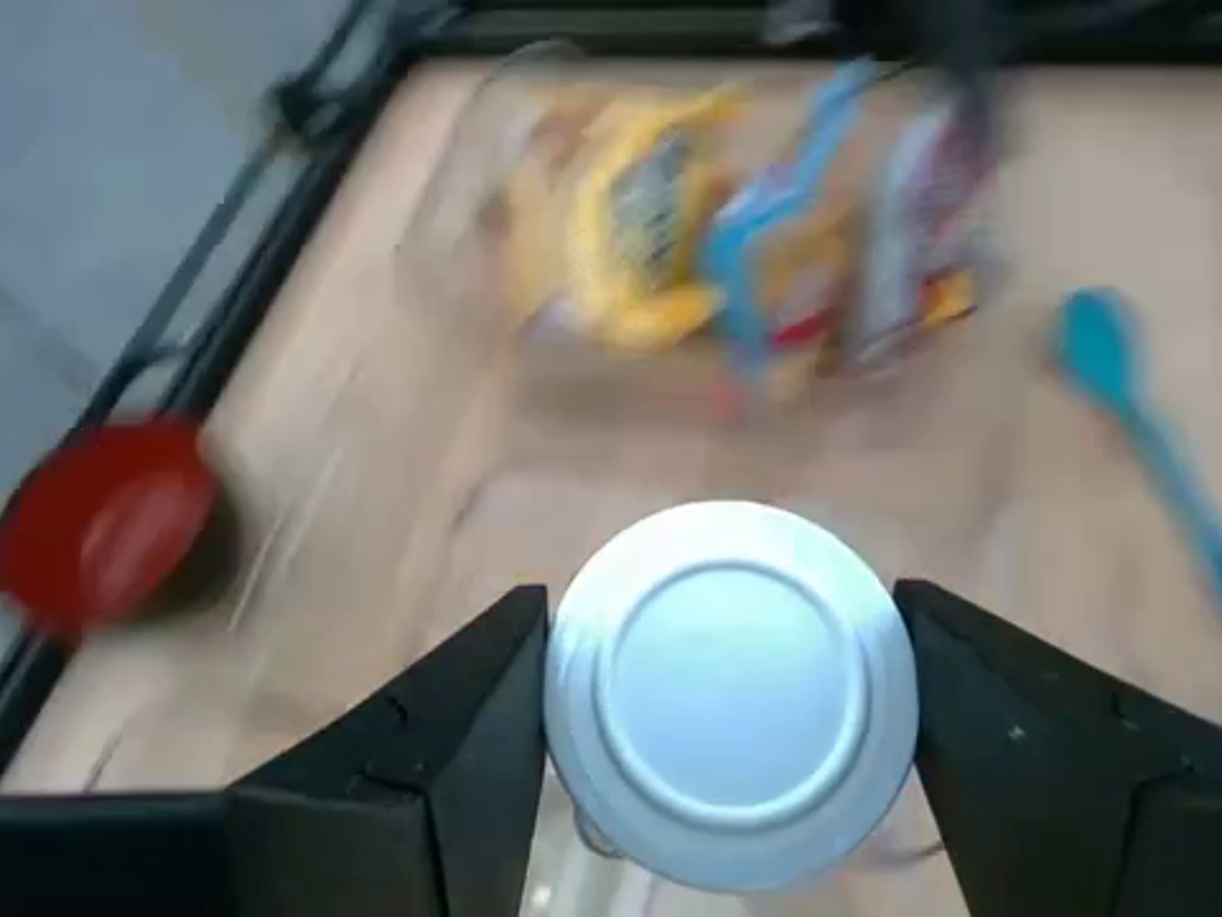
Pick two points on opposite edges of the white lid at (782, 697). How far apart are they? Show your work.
Real span: about 4.2 cm
Edge pixels: (546, 697), (917, 697)
Span in pixels = 917 - 546 = 371 px
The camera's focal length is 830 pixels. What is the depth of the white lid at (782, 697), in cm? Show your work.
Depth = focal length * real span / span in pixels = 830 * 4.2 / 371 = 9.4 cm
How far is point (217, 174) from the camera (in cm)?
201.1
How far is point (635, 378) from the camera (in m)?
0.444
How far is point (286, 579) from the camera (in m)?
0.424
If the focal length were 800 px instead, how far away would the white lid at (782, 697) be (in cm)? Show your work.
Depth = focal length * real span / span in pixels = 800 * 4.2 / 371 = 9.1 cm
